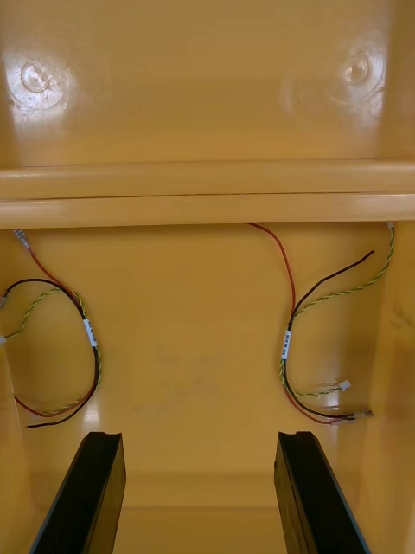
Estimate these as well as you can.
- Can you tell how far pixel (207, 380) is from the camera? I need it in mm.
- About 281 mm.
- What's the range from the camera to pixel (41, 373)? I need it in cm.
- About 28.0 cm.
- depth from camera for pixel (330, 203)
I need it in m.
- About 0.180 m.
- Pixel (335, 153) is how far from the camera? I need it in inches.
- About 9.2 in.
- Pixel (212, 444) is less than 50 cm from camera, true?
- Yes.
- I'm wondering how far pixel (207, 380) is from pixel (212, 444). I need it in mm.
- About 64 mm.
